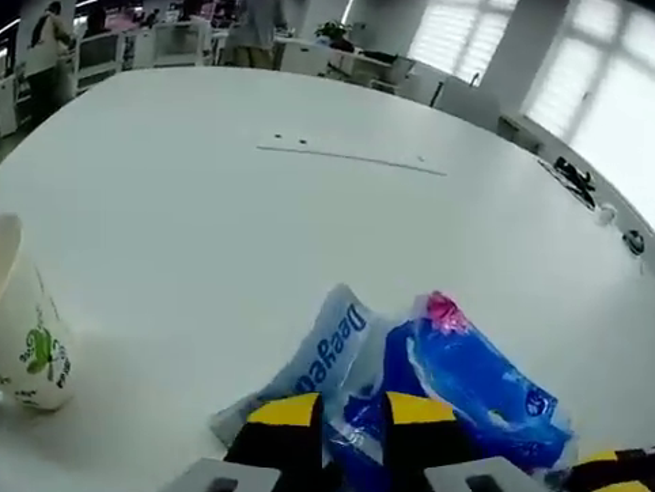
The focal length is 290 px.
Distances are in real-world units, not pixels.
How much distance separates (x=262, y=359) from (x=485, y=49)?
3840mm

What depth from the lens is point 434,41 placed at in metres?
3.203

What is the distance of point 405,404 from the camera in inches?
3.41

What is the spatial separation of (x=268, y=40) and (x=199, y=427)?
2804 mm

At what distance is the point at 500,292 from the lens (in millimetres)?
239

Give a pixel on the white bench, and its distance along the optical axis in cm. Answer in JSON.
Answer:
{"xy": [318, 219], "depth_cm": 24.8}

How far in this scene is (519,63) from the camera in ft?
6.636

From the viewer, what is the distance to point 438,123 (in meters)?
0.760

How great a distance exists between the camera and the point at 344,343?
0.142 meters

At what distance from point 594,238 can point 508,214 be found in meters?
0.477

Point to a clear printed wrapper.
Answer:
(310, 366)

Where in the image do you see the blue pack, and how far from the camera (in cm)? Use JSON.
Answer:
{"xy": [472, 388], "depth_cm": 12.8}

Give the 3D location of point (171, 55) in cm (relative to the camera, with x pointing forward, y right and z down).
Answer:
(172.6, -132.1, -160.3)

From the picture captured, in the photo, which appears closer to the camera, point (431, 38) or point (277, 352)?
point (277, 352)

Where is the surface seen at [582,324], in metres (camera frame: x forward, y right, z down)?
(0.242, 0.317, 0.091)

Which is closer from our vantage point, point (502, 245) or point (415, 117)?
point (502, 245)

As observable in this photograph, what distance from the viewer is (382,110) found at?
0.646 m

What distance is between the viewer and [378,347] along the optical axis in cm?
14.9

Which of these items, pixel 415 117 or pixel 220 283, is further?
pixel 415 117

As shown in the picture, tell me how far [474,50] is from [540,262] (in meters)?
3.690
